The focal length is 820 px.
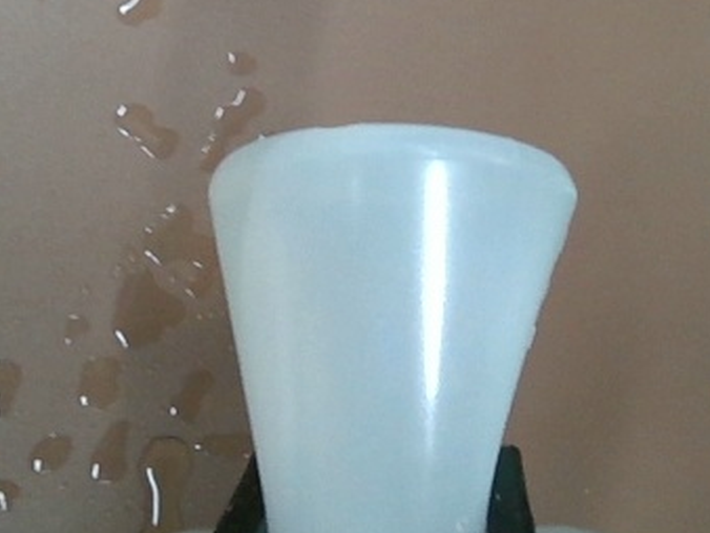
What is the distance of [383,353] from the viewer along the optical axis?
130mm

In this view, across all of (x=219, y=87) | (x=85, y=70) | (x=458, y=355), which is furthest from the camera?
(x=219, y=87)

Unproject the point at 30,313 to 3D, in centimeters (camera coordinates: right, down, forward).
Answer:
(-10.8, 1.5, 28.7)

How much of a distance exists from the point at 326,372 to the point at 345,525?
2.4 centimetres

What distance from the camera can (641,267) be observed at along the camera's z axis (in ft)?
1.371

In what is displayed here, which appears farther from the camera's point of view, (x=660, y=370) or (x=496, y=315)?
(x=660, y=370)

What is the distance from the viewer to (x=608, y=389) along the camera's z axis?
429 millimetres

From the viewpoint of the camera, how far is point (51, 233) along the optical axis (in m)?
0.283

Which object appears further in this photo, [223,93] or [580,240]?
[580,240]

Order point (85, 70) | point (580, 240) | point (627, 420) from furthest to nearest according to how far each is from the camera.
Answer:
point (627, 420), point (580, 240), point (85, 70)

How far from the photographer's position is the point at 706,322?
1.491 feet

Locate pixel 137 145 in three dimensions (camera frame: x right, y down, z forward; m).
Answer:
(-0.074, -0.042, 0.287)

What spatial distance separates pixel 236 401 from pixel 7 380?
8.2cm

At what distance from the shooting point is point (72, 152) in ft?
0.913

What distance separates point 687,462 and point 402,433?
1.331ft

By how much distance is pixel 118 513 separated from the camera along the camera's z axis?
320mm

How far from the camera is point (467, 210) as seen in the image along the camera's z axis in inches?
5.19

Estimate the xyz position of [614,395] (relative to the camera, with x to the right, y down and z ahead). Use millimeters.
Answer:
(139, 69, 432)

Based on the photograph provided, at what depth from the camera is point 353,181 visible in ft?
0.428

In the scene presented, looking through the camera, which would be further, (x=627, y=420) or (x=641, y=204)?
(x=627, y=420)

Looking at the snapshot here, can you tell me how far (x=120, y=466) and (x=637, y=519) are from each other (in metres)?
0.298

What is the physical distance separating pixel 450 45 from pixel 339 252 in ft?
0.737

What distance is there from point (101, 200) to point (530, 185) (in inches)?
7.47
